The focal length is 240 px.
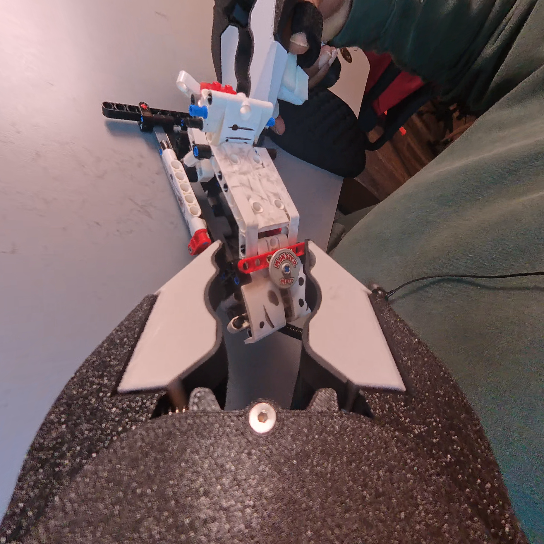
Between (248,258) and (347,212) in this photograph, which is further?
(347,212)

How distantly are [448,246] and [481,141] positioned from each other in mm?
116

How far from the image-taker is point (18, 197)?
14.1cm

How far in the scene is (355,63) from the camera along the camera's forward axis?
0.449 metres

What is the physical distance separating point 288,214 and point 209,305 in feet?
0.269

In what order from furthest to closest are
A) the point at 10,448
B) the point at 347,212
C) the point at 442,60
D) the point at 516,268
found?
1. the point at 347,212
2. the point at 442,60
3. the point at 516,268
4. the point at 10,448

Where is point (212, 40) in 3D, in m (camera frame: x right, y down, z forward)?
(-0.054, -0.207, 0.208)

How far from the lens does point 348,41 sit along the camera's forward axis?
25.0 cm

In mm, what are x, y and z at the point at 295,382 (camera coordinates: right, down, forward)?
(22, 104, 223)

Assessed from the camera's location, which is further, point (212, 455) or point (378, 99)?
point (378, 99)

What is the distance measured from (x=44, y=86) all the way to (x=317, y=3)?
8.13 inches

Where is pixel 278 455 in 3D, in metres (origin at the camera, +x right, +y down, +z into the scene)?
(0.001, 0.036, 0.047)

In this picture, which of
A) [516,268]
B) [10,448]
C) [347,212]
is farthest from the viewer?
[347,212]

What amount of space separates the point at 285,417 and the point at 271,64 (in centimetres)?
21.0

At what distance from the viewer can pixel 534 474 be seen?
0.391 feet

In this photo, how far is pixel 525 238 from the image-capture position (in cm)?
16.1

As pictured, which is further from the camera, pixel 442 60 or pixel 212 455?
pixel 442 60

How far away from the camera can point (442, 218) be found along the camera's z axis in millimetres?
209

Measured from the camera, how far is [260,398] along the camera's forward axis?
0.198 metres

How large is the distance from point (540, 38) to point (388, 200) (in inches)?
7.98

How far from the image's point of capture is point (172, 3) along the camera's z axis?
23.6 centimetres

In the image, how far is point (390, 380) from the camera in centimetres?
6.5

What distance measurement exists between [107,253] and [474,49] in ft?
1.474
